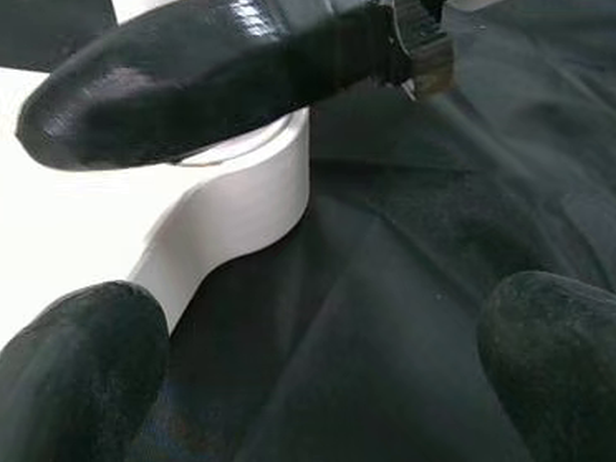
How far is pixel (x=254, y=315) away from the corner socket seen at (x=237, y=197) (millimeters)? 30 mm.
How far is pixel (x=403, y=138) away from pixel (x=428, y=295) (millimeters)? 61 mm.
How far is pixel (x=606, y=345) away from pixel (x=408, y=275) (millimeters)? 105 mm.
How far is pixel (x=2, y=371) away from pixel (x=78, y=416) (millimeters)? 10 mm.
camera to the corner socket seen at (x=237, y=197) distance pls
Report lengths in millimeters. 167 mm.
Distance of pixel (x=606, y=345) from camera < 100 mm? Yes.
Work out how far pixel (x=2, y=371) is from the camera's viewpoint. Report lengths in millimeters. 68 mm.
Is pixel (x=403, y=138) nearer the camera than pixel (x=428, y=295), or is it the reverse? Pixel (x=428, y=295).
